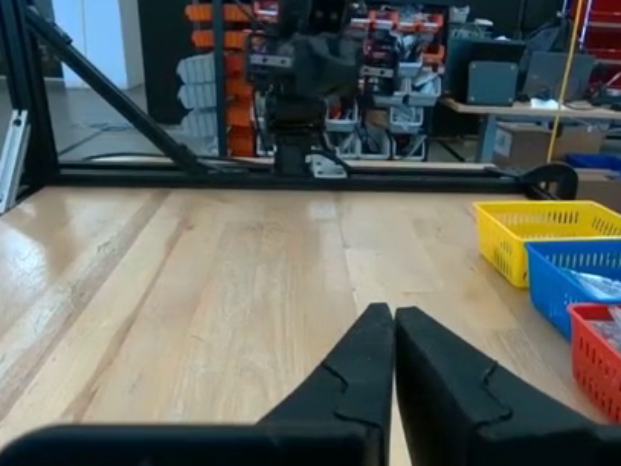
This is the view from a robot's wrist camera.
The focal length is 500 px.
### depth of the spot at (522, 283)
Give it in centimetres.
Its depth is about 46.7 centimetres.

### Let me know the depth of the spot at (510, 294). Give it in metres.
About 0.463 metres from the camera.

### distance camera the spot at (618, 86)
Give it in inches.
I'd say 81.9 inches.

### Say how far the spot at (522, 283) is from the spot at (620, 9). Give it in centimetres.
Roughly 358.4 centimetres.

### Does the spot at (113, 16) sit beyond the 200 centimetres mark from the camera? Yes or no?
yes

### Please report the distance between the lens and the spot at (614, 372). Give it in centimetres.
The spot at (614, 372) sits about 29.5 centimetres away.

